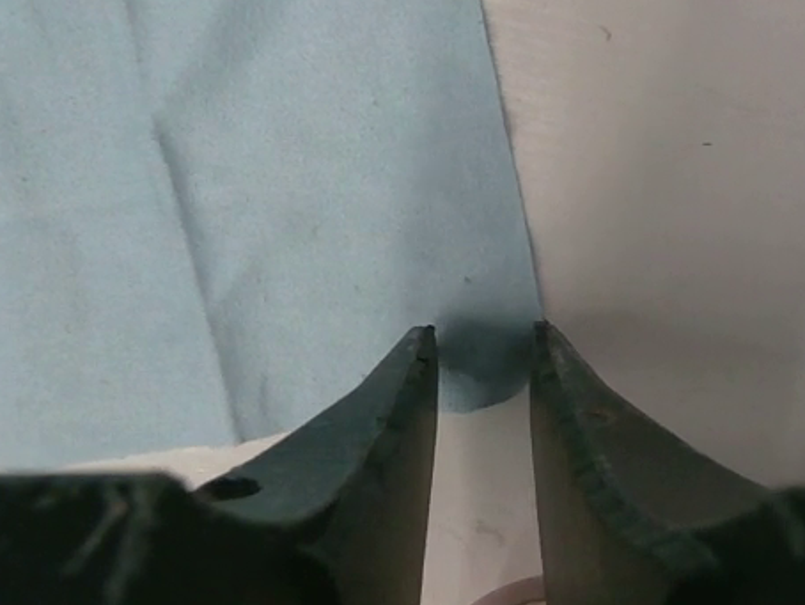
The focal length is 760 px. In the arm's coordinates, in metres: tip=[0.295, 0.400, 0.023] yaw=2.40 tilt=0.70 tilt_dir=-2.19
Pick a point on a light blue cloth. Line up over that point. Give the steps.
Light blue cloth: at (140, 15)
Spot straight below the gripper: (477, 330)
Gap right in the picture ≈ -0.066 m
Gap up in the picture ≈ 0.062 m
Picture right, in the arm's axes = (cos(yaw), sin(yaw)) = (cos(2.40), sin(2.40)) = (-0.737, 0.675)
Picture up, in the arm's axes = (-sin(yaw), cos(yaw)) = (-0.675, -0.737)
Move = gap right × picture right + gap up × picture up = -0.066 × (-0.737, 0.675) + 0.062 × (-0.675, -0.737) = (0.007, -0.090) m
Target = tip + move = (0.295, 0.400) + (0.007, -0.090) = (0.302, 0.310) m
Distance to move = √(0.007² + (-0.090)²) = 0.090 m
Lined up before the move (within 0.02 m)? 0.090 ≥ 0.02, so no
